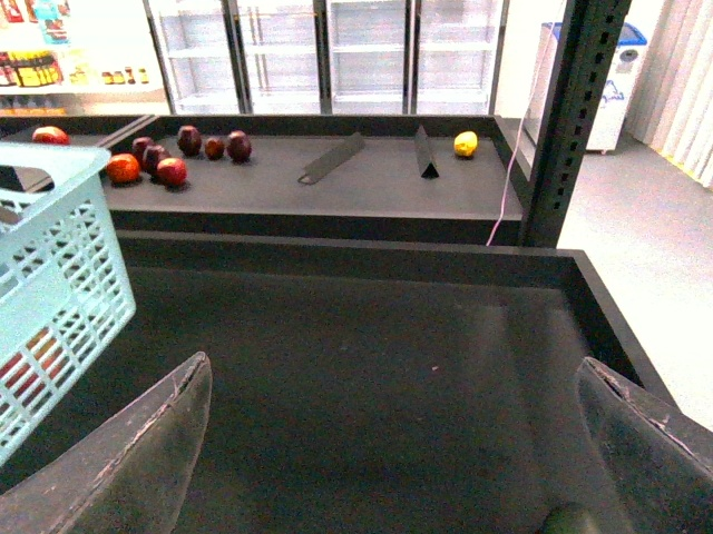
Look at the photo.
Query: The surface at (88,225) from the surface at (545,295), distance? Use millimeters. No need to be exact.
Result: 689mm.
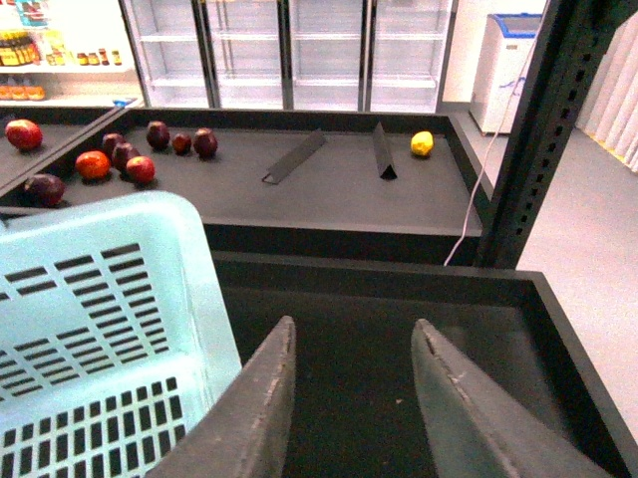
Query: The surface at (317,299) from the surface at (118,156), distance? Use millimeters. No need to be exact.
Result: 786mm.
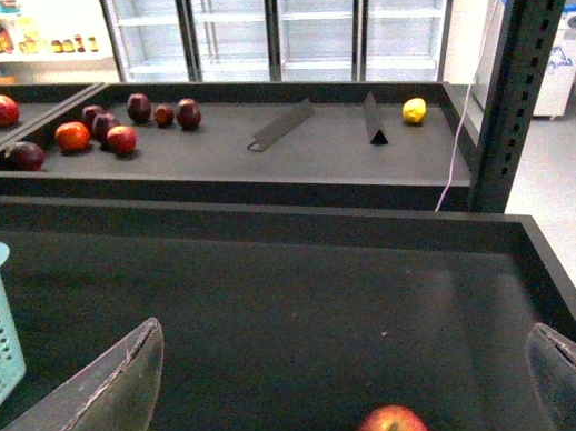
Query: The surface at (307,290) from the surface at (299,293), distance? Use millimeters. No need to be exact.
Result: 15mm.
